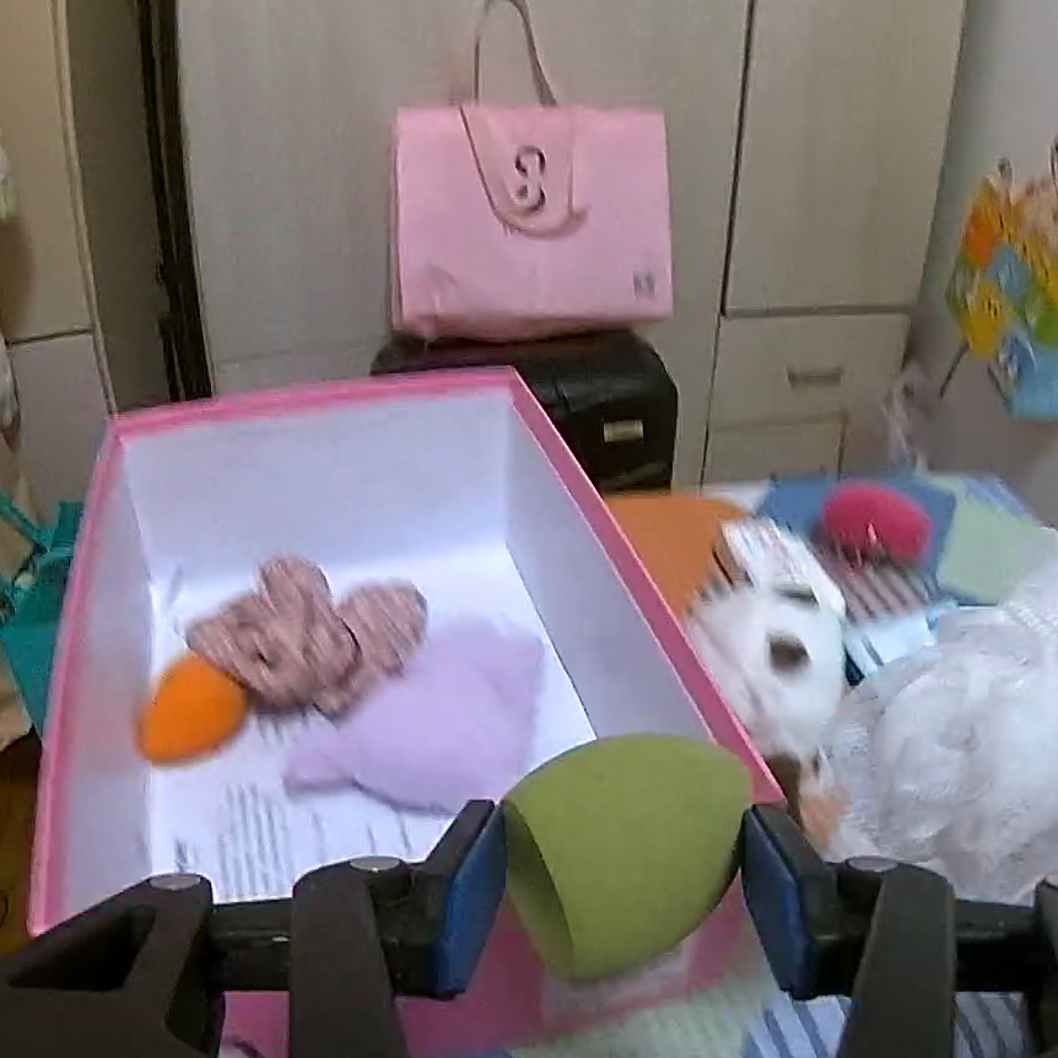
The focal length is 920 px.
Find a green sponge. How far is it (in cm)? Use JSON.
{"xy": [624, 853], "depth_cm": 14.5}
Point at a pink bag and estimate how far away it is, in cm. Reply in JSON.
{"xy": [530, 209], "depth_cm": 96.0}
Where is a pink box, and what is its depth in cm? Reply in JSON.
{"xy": [408, 392], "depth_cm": 43.0}
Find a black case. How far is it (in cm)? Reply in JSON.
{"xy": [604, 392], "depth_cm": 101.6}
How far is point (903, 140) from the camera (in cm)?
116.0
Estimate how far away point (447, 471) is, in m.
0.46
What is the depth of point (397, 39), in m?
0.88
